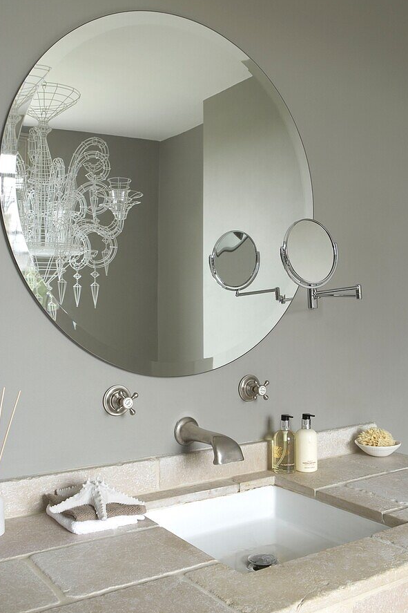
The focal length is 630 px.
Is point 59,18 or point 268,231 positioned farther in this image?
point 268,231

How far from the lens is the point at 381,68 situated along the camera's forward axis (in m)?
2.25

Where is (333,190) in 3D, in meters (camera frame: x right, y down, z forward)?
(0.43, -0.39, 2.10)

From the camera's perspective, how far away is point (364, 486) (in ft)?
5.65

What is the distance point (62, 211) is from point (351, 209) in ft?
3.49

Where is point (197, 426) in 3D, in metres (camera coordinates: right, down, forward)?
(-0.02, 0.33, 1.73)

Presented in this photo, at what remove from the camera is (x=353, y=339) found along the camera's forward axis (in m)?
2.15

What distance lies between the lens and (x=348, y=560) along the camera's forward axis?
1245 millimetres

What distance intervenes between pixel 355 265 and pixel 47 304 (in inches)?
43.9

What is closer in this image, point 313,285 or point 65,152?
point 65,152

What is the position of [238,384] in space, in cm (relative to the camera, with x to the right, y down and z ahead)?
(10, 23, 186)

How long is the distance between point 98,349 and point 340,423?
0.94 m

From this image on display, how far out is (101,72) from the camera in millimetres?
1585

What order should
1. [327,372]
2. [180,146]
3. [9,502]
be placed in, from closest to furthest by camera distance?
[9,502] < [180,146] < [327,372]

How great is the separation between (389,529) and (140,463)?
2.05 ft

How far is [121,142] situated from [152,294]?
0.40 metres

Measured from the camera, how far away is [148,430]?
5.50ft

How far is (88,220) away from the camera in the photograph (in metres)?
1.56

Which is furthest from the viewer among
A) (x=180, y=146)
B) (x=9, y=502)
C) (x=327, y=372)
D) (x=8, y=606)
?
(x=327, y=372)

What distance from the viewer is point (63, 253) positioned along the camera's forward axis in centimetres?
152

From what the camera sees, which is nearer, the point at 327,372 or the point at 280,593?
the point at 280,593

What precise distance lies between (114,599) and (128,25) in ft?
4.41

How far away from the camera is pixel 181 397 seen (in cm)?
174
